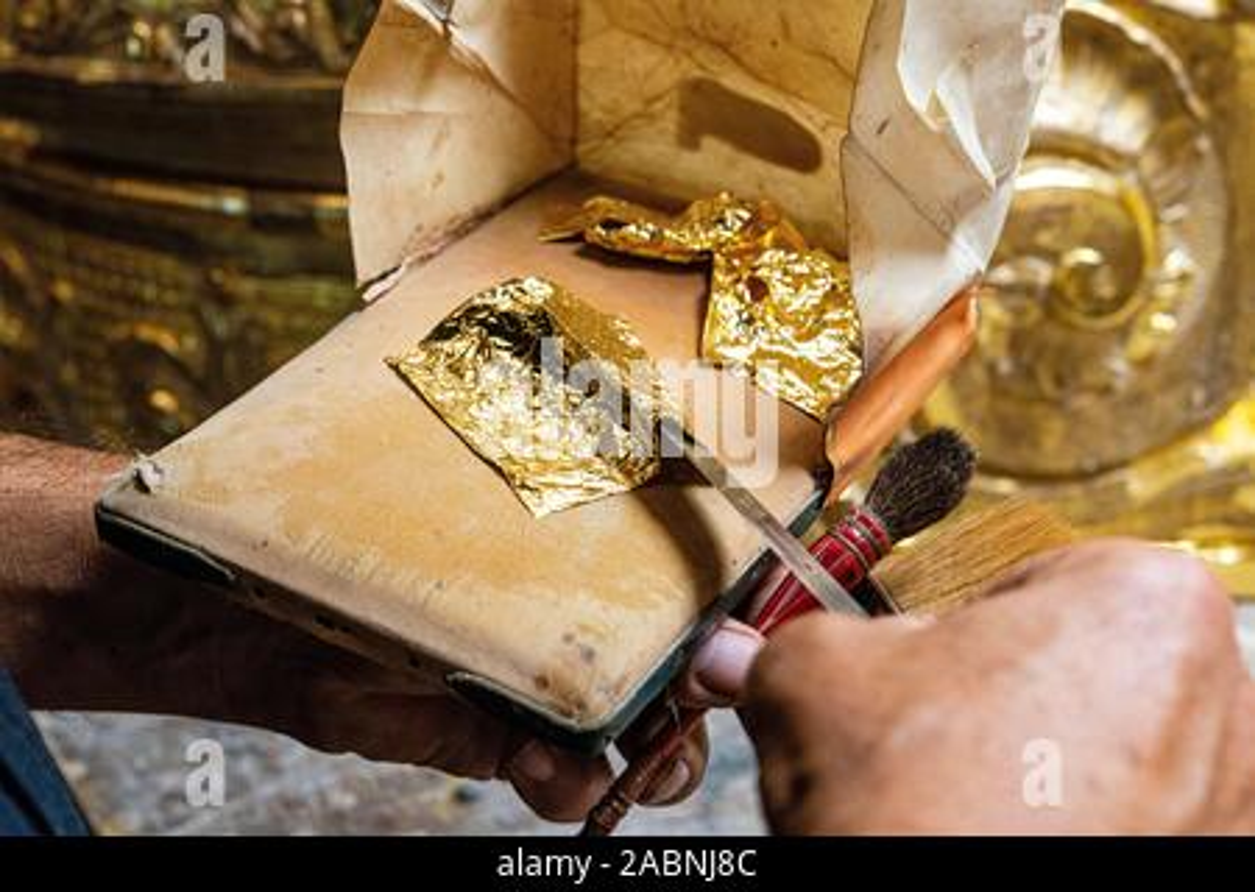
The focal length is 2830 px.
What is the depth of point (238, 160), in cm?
123.7
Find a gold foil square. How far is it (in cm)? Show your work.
Location: (542, 391)
Edge pixels: (439, 324), (659, 466)
Size in the image = √((659 − 439)² + (466 − 324)²) = 262 px
Real size ≈ 7.9 cm
Distance = focal length × real size ÷ size in the image = 2830 × 7.9 ÷ 262 = 85.3 cm
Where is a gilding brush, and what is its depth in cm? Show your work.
Location: (843, 558)
Edge pixels: (581, 834), (960, 439)
Size in the image = √((960 − 581)² + (834 − 439)²) = 547 px
Real size ≈ 16.8 cm
Distance = focal length × real size ÷ size in the image = 2830 × 16.8 ÷ 547 = 86.9 cm
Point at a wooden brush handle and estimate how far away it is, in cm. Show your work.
Location: (768, 620)
Edge pixels: (584, 834), (874, 517)
Size in the image = √((874 − 584)² + (834 − 517)²) = 430 px
Real size ≈ 12.8 cm
Distance = focal length × real size ÷ size in the image = 2830 × 12.8 ÷ 430 = 84.2 cm
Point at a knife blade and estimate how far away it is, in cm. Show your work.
Location: (759, 519)
Edge pixels: (662, 422), (863, 617)
Size in the image = √((863 − 662)² + (617 − 422)²) = 280 px
Real size ≈ 7.9 cm
Distance = focal length × real size ÷ size in the image = 2830 × 7.9 ÷ 280 = 79.8 cm
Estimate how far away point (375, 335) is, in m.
0.88
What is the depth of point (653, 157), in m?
0.97
